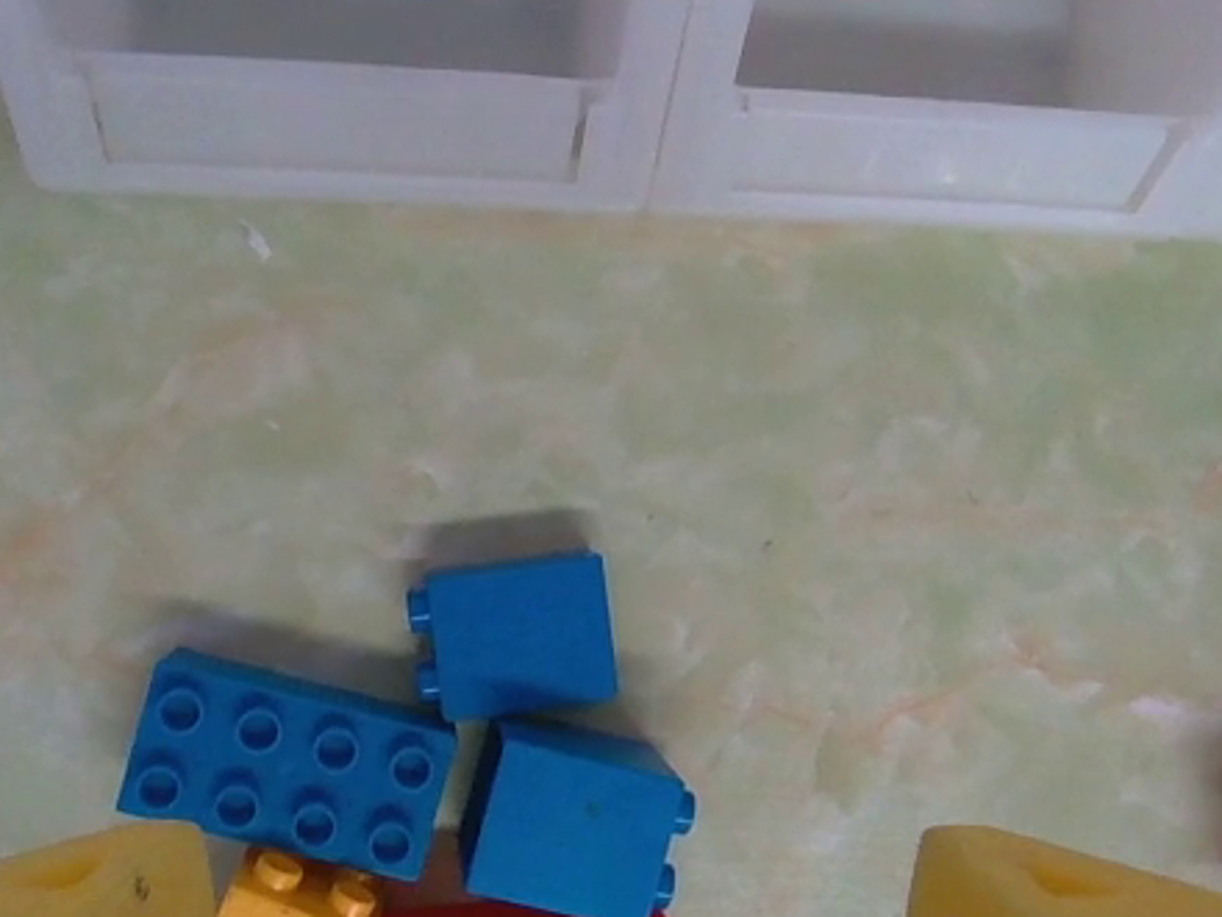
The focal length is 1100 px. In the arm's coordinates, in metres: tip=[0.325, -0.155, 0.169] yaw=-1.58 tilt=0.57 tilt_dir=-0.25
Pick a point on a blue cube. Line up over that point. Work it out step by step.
Blue cube: at (520, 634)
Where the gripper would land: (465, 632)
Error right in the image ≈ 0.012 m
Error up in the image ≈ -0.001 m
Image right, in the arm's axes = (cos(yaw), sin(yaw)) = (cos(-1.58), sin(-1.58)) = (-0.009, -1.000)
Image up, in the arm's axes = (-sin(yaw), cos(yaw)) = (1.000, -0.009)
Move = error right × image right + error up × image up = 0.012 × (-0.009, -1.000) + (-0.001) × (1.000, -0.009) = (-0.001, -0.012) m
Goal = tip + move = (0.325, -0.155) + (-0.001, -0.012) = (0.324, -0.167) m
Distance to move = √((-0.001)² + (-0.012)²) = 0.012 m
Already lined up (within 0.02 m)? 0.012 < 0.02, so yes
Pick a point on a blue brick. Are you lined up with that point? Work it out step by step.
Blue brick: at (254, 754)
Where the gripper would land: (465, 632)
Error right in the image ≈ -0.043 m
Error up in the image ≈ -0.024 m
Image right, in the arm's axes = (cos(yaw), sin(yaw)) = (cos(-1.58), sin(-1.58)) = (-0.009, -1.000)
Image up, in the arm's axes = (-sin(yaw), cos(yaw)) = (1.000, -0.009)
Move = error right × image right + error up × image up = -0.043 × (-0.009, -1.000) + (-0.024) × (1.000, -0.009) = (-0.024, 0.043) m
Goal = tip + move = (0.325, -0.155) + (-0.024, 0.043) = (0.301, -0.112) m
Distance to move = √((-0.024)² + 0.043²) = 0.049 m
Lined up (within 0.02 m)? 0.049 ≥ 0.02, so no
